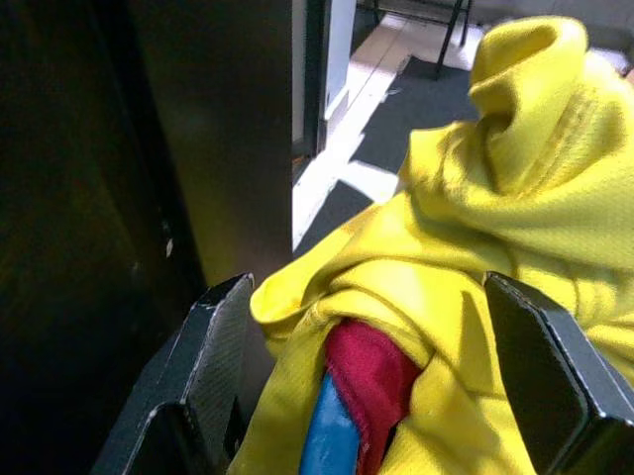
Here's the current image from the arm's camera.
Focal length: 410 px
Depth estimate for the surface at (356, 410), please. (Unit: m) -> 0.103 metres
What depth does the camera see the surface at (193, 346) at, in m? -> 0.078 metres
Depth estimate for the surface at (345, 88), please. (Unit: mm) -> 1112 millimetres
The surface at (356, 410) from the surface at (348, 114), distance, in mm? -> 1181 millimetres
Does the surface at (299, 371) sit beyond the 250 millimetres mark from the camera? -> no
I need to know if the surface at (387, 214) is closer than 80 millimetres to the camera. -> no
